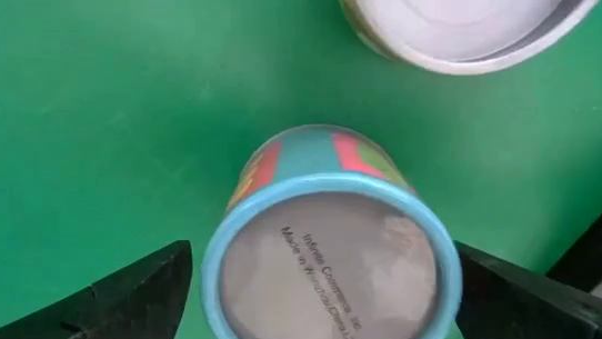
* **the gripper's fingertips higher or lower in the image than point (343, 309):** Higher.
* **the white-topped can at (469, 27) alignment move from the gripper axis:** 4 centimetres to the right and 6 centimetres up.
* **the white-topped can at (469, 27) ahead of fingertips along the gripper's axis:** 1 centimetre.
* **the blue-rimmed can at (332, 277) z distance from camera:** 9 centimetres.
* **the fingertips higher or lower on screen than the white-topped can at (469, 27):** Lower.
